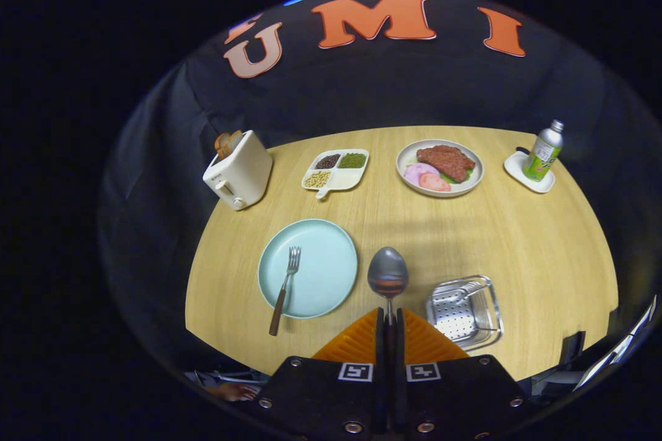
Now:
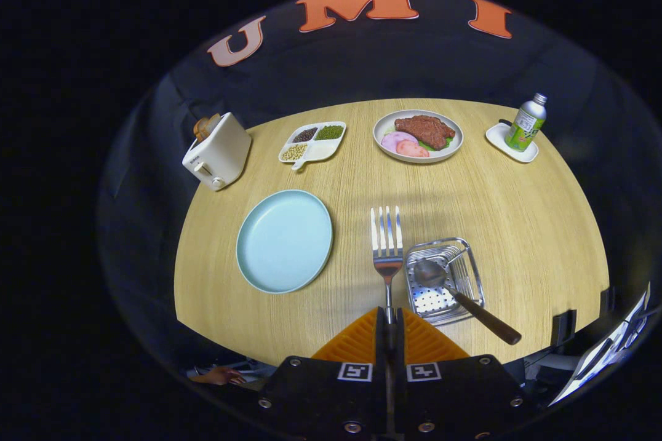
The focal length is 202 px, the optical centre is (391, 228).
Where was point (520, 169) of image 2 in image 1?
[537, 199]
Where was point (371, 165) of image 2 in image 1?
[394, 198]
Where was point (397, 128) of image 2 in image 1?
[419, 159]
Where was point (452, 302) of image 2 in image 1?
[470, 330]
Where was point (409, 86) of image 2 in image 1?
[429, 113]
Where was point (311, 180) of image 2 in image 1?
[334, 210]
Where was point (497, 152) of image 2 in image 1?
[515, 183]
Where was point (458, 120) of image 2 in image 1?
[478, 149]
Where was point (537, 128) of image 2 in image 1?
[554, 157]
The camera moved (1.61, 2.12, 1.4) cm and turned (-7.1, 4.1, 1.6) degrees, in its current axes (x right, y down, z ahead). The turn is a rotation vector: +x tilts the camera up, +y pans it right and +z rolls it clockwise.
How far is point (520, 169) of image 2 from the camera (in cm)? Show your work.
Match in image 1: (537, 199)
Lens distortion: too large to triangulate
Estimated depth ~ 37.4 cm
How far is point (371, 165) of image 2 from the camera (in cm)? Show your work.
Match in image 1: (394, 198)
Lens distortion: too large to triangulate
Estimated depth ~ 39.7 cm
